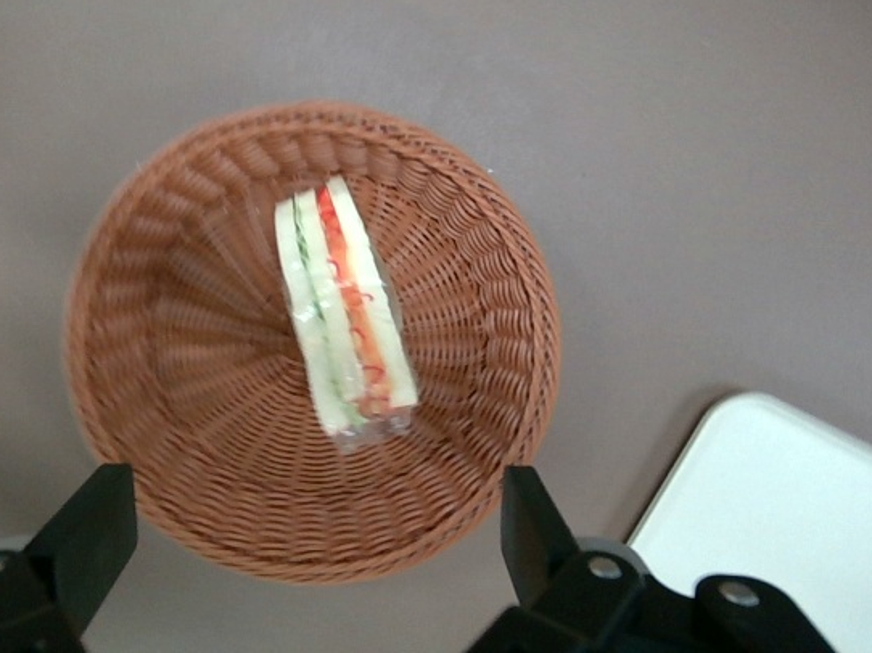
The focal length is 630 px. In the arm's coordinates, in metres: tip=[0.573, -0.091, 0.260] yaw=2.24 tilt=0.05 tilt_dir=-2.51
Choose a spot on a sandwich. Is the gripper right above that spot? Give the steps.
Sandwich: pixel (341, 309)
Spot straight below the gripper: (342, 350)
Gap right in the image ≈ -0.001 m
Gap up in the image ≈ 0.017 m
Image right, in the arm's axes = (cos(yaw), sin(yaw)) = (cos(2.24), sin(2.24)) = (-0.620, 0.784)
Image up, in the arm's axes = (-sin(yaw), cos(yaw)) = (-0.784, -0.620)
Move = gap right × image right + gap up × image up = -0.001 × (-0.620, 0.784) + 0.017 × (-0.784, -0.620) = (-0.013, -0.011) m
Target = tip + move = (0.573, -0.091) + (-0.013, -0.011) = (0.560, -0.102) m
Length of the move = √((-0.013)² + (-0.011)²) = 0.017 m
Lined up (within 0.02 m)? 0.017 < 0.02, so yes
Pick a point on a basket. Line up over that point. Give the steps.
Basket: pixel (172, 364)
Spot straight below the gripper: (342, 350)
Gap right in the image ≈ -0.116 m
Gap up in the image ≈ -0.033 m
Image right, in the arm's axes = (cos(yaw), sin(yaw)) = (cos(2.24), sin(2.24)) = (-0.620, 0.784)
Image up, in the arm's axes = (-sin(yaw), cos(yaw)) = (-0.784, -0.620)
Move = gap right × image right + gap up × image up = -0.116 × (-0.620, 0.784) + (-0.033) × (-0.784, -0.620) = (0.098, -0.070) m
Target = tip + move = (0.573, -0.091) + (0.098, -0.070) = (0.671, -0.161) m
Length of the move = √(0.098² + (-0.070)²) = 0.120 m
Lined up to begin with (within 0.02 m)? 0.120 ≥ 0.02, so no
